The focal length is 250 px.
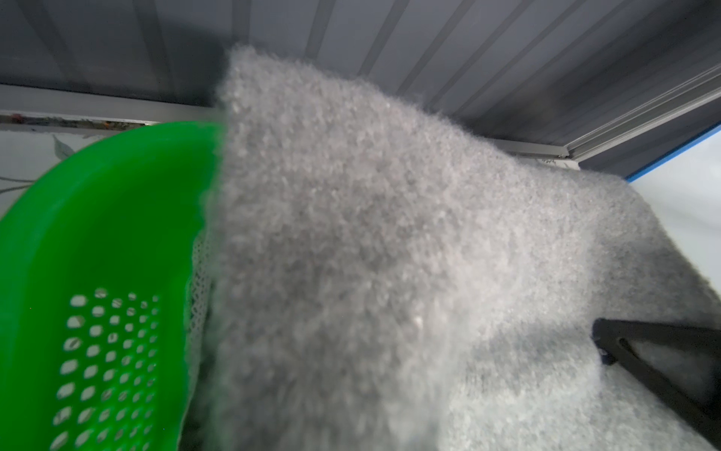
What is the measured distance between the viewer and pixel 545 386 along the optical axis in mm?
115

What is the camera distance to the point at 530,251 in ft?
0.42

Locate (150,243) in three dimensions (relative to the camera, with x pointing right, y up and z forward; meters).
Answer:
(-0.110, -0.010, 0.133)

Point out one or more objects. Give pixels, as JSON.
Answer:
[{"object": "scarf", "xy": [351, 234]}]

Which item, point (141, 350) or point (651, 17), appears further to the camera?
point (651, 17)

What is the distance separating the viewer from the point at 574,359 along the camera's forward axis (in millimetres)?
126

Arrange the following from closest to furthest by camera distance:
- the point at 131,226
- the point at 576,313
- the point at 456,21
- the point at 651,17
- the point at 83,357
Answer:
the point at 83,357
the point at 131,226
the point at 576,313
the point at 456,21
the point at 651,17

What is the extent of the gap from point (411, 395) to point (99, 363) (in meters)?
0.13

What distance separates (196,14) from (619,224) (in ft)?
1.03

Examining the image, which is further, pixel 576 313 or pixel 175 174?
pixel 576 313

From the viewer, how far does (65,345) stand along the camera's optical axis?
0.09 metres

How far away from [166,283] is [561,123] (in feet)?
2.01

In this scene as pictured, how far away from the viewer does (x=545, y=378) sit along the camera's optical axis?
0.12 metres

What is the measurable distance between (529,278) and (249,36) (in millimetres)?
240

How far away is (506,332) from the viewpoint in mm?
116

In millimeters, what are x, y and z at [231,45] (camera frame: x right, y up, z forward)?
(-99, 129, 195)

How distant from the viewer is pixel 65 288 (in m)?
0.09

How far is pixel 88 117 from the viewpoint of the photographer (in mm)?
196
